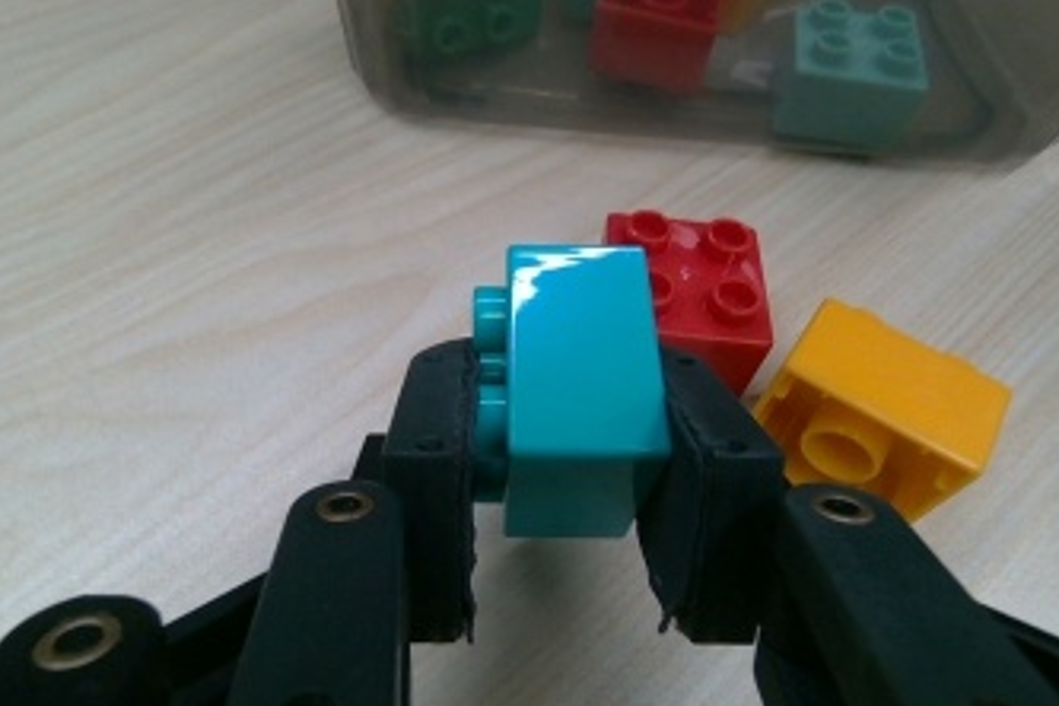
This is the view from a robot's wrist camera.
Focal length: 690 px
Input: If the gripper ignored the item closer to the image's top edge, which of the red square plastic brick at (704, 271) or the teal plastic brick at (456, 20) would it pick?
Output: The red square plastic brick.
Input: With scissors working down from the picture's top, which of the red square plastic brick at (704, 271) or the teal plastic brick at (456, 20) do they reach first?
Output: The teal plastic brick.
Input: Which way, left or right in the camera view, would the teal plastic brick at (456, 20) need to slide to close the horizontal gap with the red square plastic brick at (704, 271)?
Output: Right.
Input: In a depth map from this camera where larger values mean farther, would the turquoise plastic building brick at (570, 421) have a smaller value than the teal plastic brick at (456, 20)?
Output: Yes.
